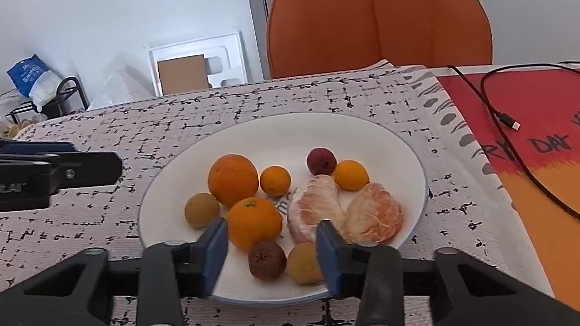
Input: Estimate how far the dark brown fruit at pixel <268, 260> lies from the white plate at pixel <412, 168> in the physical scene.
(a) 60 millimetres (b) 85 millimetres (c) 120 millimetres (d) 170 millimetres
Output: (c)
Input: What gripper opening do I need for the dark brown fruit at pixel <268, 260>?
(a) 38 millimetres (b) 24 millimetres
Output: (b)
Input: closer one? the red fruit at pixel <321, 160> / the dark brown fruit at pixel <268, 260>
(a) the dark brown fruit (b) the red fruit
Output: (a)
Input: What's farther from the viewpoint: the yellowish fruit at pixel <305, 263> or the white plate?
(a) the white plate (b) the yellowish fruit
Output: (a)
